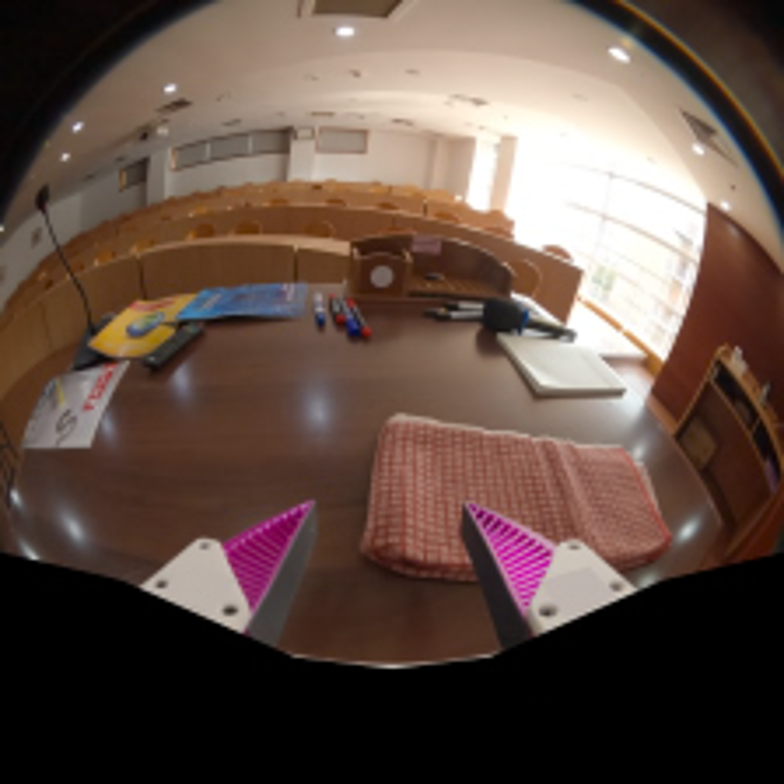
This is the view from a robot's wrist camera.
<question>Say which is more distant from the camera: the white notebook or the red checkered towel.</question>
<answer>white notebook</answer>
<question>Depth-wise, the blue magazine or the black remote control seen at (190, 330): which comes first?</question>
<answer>black remote control</answer>
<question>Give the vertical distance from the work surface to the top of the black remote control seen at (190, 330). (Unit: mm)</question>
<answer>21</answer>
